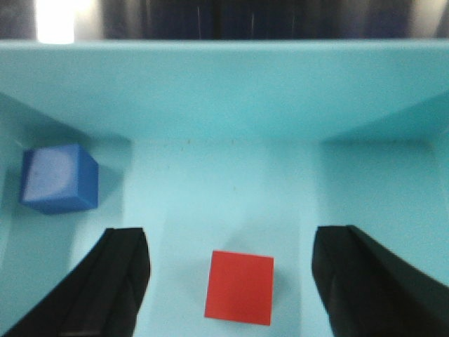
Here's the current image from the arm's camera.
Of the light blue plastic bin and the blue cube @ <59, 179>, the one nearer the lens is the blue cube.
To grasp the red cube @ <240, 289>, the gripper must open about 0.034 m.
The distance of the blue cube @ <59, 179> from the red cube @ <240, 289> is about 0.126 m.
